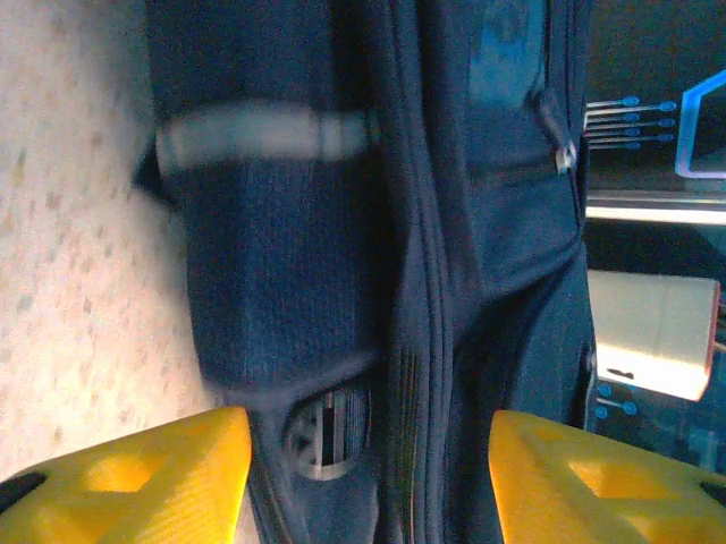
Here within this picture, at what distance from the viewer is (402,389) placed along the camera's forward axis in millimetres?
131

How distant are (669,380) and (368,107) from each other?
1.932 ft

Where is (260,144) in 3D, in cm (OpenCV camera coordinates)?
(-2.5, -3.1, 10.9)

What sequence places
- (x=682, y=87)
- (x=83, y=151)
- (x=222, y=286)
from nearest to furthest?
(x=222, y=286)
(x=83, y=151)
(x=682, y=87)

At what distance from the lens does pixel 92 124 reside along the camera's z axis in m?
0.14

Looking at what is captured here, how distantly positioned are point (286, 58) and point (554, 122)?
0.14 m

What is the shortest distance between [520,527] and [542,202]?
153mm

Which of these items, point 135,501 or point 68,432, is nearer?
point 135,501

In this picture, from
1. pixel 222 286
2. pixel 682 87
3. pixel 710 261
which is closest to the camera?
pixel 222 286

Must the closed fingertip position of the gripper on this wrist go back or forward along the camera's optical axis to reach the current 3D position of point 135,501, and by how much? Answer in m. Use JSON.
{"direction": "back", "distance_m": 0.035}

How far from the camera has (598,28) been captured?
1.479 ft

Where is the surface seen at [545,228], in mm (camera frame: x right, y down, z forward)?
(81, -19, 197)

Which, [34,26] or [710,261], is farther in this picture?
[710,261]

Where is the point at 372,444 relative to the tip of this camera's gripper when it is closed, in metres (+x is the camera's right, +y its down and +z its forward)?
(0.002, 0.020, 0.044)

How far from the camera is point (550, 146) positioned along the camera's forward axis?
0.21 meters

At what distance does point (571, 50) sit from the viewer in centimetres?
21.4

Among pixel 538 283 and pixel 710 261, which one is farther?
pixel 710 261

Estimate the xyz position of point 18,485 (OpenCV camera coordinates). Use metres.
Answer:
(-0.048, 0.030, 0.061)

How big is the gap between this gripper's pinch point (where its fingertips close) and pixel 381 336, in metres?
0.04

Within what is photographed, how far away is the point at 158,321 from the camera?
0.531 ft

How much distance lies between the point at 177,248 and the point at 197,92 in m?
0.07

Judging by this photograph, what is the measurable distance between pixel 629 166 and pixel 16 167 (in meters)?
0.79

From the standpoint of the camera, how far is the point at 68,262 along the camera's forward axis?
13.5cm

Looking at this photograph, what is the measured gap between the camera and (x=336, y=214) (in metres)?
0.12

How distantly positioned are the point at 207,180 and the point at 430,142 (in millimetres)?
66

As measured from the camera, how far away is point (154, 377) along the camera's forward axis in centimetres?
16.4

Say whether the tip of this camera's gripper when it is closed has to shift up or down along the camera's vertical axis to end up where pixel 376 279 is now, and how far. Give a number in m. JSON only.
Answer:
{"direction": "up", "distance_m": 0.032}
